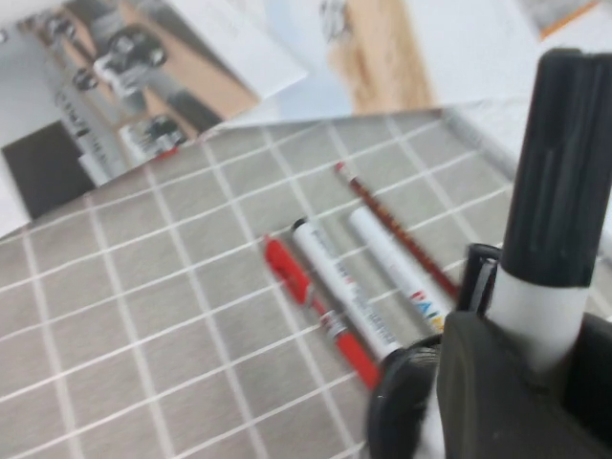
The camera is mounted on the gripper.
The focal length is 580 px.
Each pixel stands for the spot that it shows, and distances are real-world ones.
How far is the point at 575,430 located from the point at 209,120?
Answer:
around 41.0 centimetres
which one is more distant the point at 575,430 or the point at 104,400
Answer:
the point at 104,400
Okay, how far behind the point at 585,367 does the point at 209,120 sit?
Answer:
around 34.6 centimetres
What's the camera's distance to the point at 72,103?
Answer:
around 46.5 centimetres
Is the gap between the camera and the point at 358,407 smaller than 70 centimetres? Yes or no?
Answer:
yes
